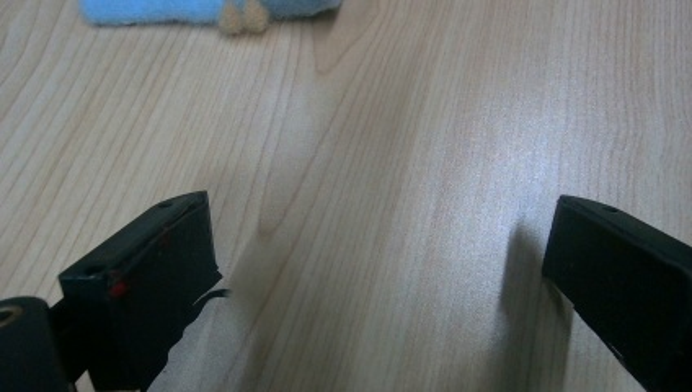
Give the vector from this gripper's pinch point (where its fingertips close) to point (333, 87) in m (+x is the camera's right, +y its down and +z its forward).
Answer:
(-0.014, -0.045, 0.009)

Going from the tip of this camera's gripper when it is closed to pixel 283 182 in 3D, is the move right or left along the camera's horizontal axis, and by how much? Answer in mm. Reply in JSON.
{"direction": "left", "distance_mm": 30}

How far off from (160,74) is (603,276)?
147 millimetres

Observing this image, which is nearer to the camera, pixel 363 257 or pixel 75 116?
pixel 363 257

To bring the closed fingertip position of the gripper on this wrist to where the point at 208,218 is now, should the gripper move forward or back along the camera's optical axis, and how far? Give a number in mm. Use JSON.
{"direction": "back", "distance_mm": 27}

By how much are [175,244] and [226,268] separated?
0.111ft

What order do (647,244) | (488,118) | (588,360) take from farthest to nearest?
1. (488,118)
2. (588,360)
3. (647,244)

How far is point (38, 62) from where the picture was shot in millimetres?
136

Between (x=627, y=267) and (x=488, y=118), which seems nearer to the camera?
(x=627, y=267)

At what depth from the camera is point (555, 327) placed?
0.312 ft

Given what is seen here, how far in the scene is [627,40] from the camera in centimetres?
12.1

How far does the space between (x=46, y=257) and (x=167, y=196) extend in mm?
41

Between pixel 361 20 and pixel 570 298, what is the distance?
0.367 ft

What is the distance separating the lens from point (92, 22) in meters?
0.140

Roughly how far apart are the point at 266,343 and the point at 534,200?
0.089 meters

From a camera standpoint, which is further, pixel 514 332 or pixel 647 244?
pixel 514 332

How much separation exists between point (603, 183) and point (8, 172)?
0.195m

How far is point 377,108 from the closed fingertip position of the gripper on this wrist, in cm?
3.7

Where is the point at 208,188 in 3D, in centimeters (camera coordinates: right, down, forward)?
(-4.4, -0.3, 11.4)

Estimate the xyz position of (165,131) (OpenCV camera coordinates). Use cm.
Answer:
(-6.2, -2.2, 12.2)

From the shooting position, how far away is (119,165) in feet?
0.390

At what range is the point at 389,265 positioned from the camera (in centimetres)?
10.3

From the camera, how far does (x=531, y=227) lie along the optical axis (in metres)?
0.104

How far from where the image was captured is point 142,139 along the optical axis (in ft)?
0.399

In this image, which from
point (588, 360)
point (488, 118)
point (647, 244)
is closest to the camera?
point (647, 244)

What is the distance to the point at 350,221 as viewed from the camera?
0.354 ft

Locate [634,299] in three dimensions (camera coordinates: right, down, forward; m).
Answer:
(0.052, 0.019, 0.064)
